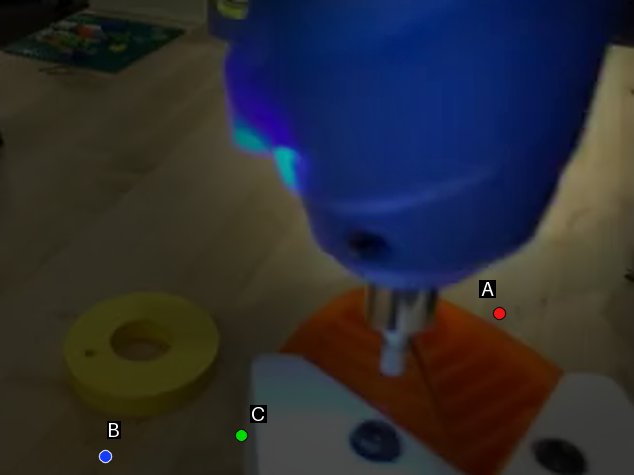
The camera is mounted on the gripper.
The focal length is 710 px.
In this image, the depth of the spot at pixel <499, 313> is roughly 46.7 cm.
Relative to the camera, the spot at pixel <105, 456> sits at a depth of 34.4 cm.
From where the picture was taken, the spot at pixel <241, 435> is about 36.3 cm away.
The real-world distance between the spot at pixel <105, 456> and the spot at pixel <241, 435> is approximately 7.1 cm.
